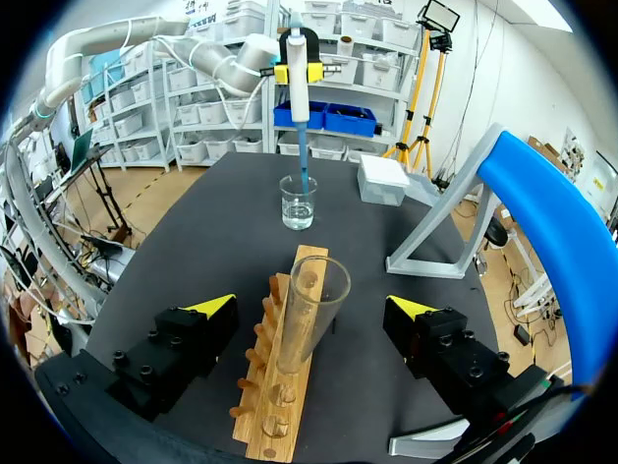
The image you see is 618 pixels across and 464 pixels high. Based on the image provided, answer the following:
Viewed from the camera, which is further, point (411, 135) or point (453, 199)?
point (411, 135)

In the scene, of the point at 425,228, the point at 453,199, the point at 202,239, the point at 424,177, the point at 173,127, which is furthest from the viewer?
the point at 173,127

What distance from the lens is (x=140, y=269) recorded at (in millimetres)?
284

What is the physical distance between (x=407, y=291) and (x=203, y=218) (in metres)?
0.41

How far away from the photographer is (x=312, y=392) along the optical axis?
7.46 inches

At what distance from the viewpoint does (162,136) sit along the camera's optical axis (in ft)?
6.41

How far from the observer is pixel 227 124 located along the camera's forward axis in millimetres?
1663

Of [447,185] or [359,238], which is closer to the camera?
[359,238]

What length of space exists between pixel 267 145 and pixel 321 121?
55.3 centimetres

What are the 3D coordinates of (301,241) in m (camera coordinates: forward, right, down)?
(0.368, -0.014, 0.016)

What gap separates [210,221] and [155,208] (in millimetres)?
1769

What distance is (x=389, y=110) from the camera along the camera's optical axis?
1785 millimetres

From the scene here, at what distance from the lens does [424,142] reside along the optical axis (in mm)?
1534

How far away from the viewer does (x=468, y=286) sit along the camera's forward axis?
0.30m

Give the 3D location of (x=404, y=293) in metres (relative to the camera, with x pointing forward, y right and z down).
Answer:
(0.295, 0.150, 0.098)

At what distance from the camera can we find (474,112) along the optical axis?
147.8cm

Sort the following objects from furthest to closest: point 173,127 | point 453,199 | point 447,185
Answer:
1. point 447,185
2. point 173,127
3. point 453,199

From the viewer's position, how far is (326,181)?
52.3cm

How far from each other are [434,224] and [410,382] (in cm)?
21.6

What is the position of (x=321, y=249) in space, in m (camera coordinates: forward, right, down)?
(0.244, 0.015, 0.020)

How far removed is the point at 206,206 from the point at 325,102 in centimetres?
198.4

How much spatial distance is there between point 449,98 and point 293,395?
2.54 metres

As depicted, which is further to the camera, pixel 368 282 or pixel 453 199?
pixel 368 282
